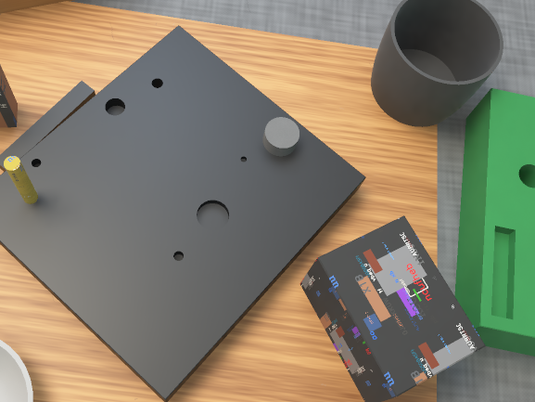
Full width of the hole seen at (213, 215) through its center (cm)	2
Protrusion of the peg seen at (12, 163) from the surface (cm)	5
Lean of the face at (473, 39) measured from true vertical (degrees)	2
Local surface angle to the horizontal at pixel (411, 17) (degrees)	88
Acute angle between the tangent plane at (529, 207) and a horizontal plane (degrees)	0
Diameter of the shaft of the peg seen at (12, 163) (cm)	1
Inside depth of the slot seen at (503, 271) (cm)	1
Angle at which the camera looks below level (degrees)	67
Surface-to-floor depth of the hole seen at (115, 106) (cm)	1
